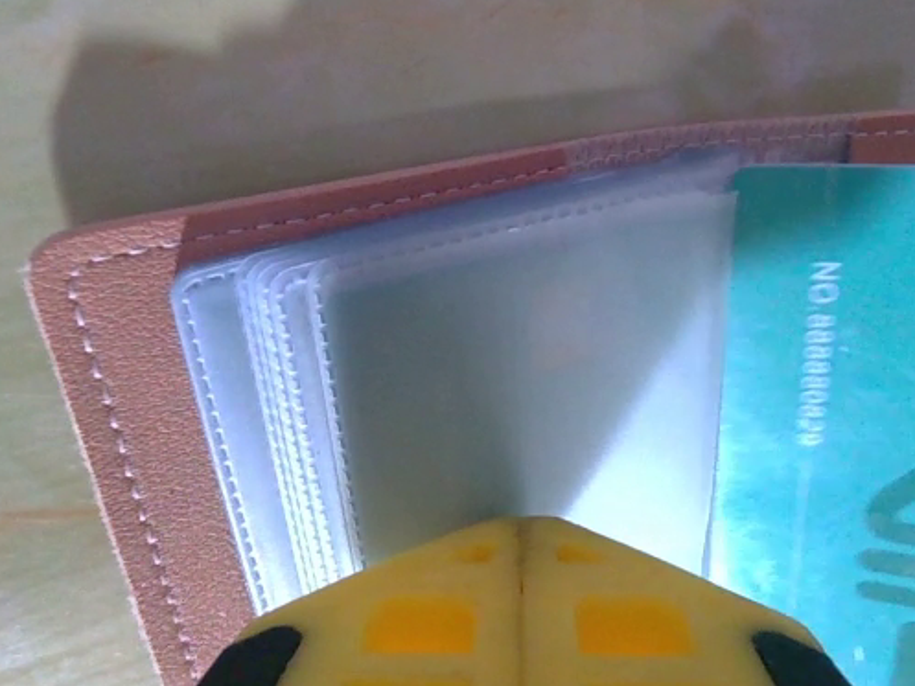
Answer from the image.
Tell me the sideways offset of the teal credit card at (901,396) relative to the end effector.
The side offset from the fingertips to the teal credit card at (901,396) works out to 4.7 cm to the right.

